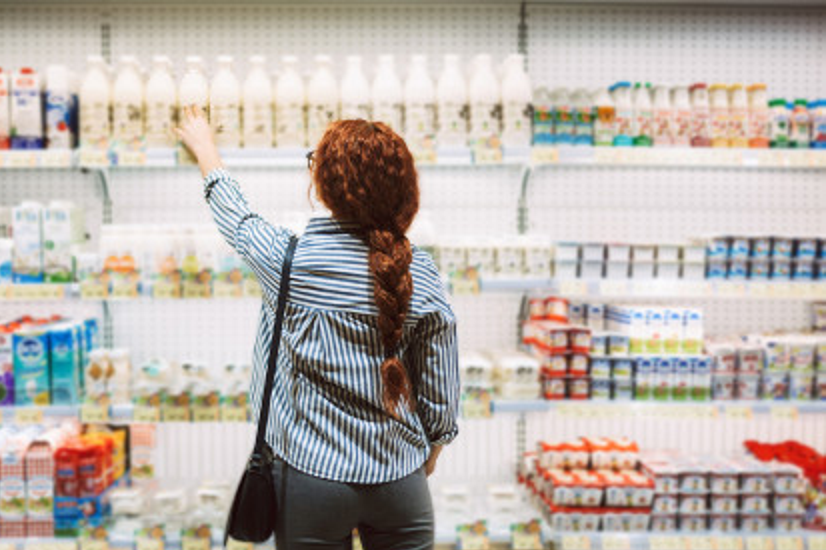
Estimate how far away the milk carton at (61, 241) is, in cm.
286.5
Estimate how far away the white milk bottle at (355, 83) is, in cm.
287.5
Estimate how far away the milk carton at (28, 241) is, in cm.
285.5
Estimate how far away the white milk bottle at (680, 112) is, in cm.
300.0
